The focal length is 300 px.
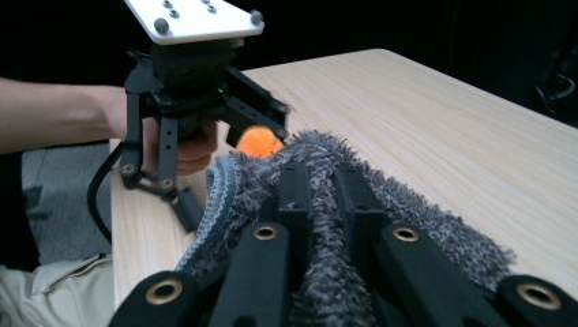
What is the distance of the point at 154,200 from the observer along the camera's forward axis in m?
0.31

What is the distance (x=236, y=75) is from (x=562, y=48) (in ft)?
5.76

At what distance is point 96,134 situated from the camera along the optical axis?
28.9 centimetres

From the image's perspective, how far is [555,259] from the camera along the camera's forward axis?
252 millimetres

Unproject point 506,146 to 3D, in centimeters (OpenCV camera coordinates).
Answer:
(28.7, -2.2, 38.8)

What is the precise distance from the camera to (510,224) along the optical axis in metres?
0.28

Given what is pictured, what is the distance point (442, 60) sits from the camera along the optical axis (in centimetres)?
146.2

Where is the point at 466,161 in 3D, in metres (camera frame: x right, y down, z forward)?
(0.219, -0.002, 0.362)

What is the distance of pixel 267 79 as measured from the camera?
0.57 m

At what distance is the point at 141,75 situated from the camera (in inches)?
7.57

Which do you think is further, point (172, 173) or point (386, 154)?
point (386, 154)

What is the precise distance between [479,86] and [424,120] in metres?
1.31

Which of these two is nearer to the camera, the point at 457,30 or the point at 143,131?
the point at 143,131

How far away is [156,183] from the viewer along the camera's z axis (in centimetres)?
17.2

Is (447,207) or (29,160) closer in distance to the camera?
(447,207)

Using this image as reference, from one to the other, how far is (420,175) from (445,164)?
43mm

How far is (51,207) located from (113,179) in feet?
4.02

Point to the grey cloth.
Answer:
(327, 205)
